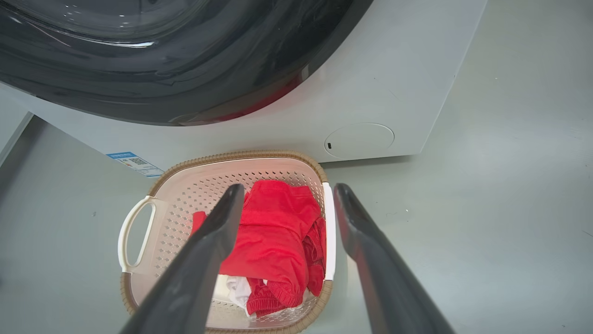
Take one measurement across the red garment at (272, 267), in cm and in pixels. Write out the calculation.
Actual size ≈ 17.3 cm
Edges: (263, 314), (289, 186)
Apparent size = √((289 − 263)² + (314 − 186)²) = 131 px
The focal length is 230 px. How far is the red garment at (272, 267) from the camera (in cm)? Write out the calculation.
Depth = focal length × actual size / apparent size = 230 × 17.3 / 131 = 30.4 cm
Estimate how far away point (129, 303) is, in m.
0.277
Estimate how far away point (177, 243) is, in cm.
38.1
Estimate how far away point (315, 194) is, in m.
0.341
